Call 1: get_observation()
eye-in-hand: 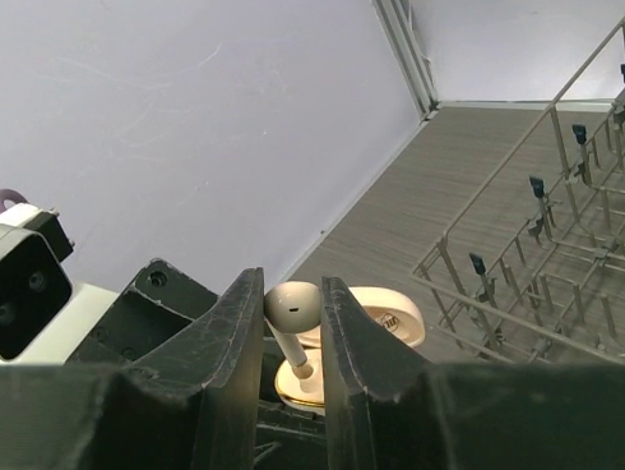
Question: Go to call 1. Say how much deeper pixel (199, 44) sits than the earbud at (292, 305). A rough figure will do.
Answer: Measured from the camera, pixel (199, 44) sits behind the earbud at (292, 305) by 494 millimeters.

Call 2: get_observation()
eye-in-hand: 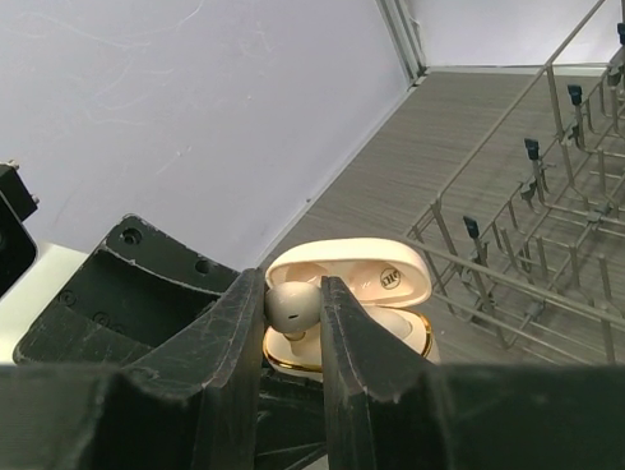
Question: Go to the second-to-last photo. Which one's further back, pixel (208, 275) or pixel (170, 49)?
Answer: As for pixel (208, 275) and pixel (170, 49), the farther away is pixel (208, 275).

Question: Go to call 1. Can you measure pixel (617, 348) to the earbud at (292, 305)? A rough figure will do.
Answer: From pixel (617, 348) to the earbud at (292, 305) it is 414 millimeters.

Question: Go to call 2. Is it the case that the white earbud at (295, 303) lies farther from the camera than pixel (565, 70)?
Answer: nope

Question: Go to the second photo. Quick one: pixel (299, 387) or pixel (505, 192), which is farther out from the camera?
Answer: Out of pixel (505, 192) and pixel (299, 387), the one further from the camera is pixel (505, 192).

